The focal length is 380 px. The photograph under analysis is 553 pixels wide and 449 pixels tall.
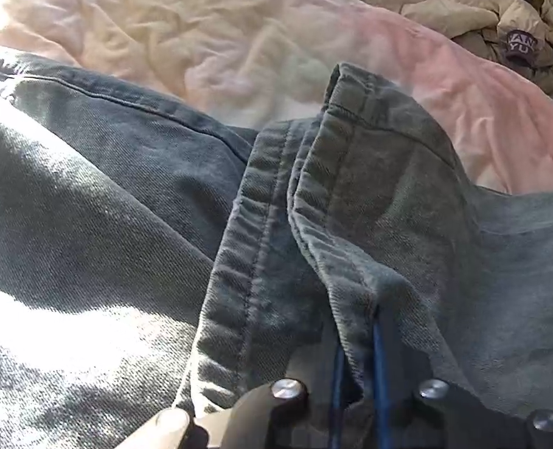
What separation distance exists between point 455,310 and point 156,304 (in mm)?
136

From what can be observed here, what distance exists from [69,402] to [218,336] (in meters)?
0.06

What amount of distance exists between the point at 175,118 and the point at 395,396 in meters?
0.18

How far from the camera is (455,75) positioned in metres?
0.34

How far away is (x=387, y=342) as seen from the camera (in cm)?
9.4

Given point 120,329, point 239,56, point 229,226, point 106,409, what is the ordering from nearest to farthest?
point 106,409 → point 120,329 → point 229,226 → point 239,56

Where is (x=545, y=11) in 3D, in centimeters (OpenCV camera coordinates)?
(71.8, -61.7, 71.5)

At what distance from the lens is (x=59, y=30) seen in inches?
10.22

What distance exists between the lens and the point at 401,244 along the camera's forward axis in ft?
0.53

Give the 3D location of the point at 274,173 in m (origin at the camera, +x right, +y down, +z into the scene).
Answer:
(-0.001, -0.023, 0.172)

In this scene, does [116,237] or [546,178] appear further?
[546,178]

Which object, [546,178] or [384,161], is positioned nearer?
[384,161]

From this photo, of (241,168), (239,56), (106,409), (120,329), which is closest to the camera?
(106,409)

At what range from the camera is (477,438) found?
0.06m

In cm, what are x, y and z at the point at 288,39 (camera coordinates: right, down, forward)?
(0.5, -17.4, 32.2)

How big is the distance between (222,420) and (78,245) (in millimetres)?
88

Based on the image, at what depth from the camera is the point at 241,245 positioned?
14.8cm

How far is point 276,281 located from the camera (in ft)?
0.47

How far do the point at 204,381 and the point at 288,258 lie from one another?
59 millimetres

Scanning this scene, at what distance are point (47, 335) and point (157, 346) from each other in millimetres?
41

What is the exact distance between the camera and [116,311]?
0.12 metres

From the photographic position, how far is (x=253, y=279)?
140 mm

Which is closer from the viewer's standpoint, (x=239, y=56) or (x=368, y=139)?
(x=368, y=139)
